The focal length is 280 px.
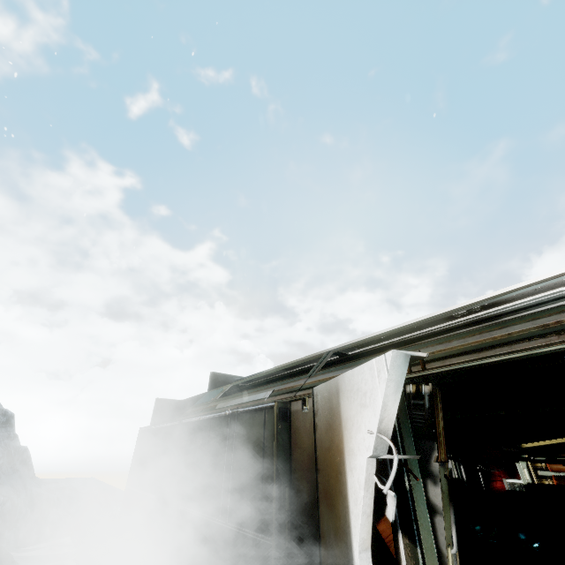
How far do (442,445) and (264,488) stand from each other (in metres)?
2.25

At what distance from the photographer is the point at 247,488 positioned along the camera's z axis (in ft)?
12.4

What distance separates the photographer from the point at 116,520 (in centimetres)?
1134

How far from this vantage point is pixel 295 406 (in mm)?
3904

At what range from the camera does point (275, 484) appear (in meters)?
3.45

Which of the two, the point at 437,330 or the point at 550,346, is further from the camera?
the point at 437,330

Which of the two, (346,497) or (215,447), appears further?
(215,447)

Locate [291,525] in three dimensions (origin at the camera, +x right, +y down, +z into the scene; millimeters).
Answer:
(109, 2864, 3326)

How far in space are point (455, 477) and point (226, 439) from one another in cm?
847

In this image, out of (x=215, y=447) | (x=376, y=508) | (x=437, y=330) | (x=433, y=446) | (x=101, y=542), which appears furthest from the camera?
(x=101, y=542)

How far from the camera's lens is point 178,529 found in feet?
16.1

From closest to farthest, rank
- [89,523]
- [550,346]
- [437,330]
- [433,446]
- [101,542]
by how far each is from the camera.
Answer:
[550,346] → [433,446] → [437,330] → [101,542] → [89,523]

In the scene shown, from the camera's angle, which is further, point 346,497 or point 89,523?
point 89,523

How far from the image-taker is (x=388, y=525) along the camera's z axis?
198 centimetres

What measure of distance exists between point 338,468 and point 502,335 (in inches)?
72.8

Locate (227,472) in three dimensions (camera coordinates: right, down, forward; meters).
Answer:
(-0.83, 2.88, 4.27)

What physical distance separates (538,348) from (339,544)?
2.16 meters

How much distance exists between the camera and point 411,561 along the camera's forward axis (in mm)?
2154

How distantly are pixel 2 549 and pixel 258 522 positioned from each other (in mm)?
7370

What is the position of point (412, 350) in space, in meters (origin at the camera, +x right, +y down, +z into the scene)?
(1.49, 0.77, 3.24)

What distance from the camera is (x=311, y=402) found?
12.0 ft

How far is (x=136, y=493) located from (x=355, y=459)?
302 inches

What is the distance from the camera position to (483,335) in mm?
2680
